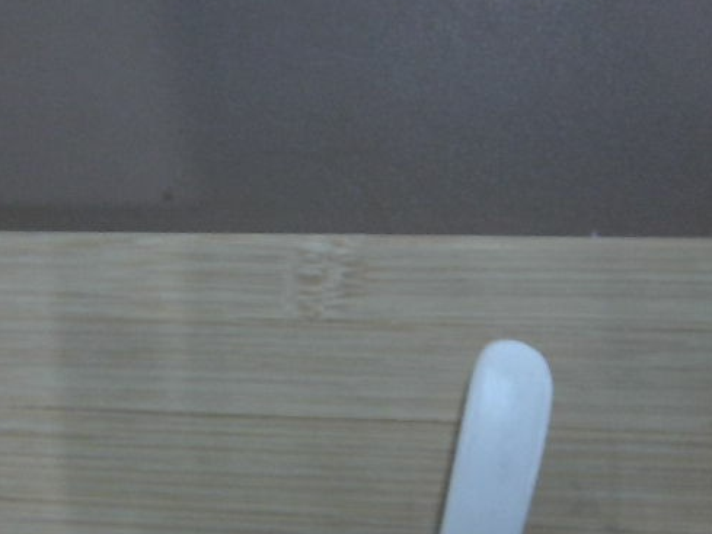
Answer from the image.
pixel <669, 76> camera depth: 6.1in
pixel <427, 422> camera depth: 5.7in
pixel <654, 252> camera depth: 5.5in
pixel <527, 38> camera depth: 6.2in
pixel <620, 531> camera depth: 5.6in
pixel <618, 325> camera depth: 5.6in
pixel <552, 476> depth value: 5.6in
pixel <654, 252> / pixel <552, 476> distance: 2.1in
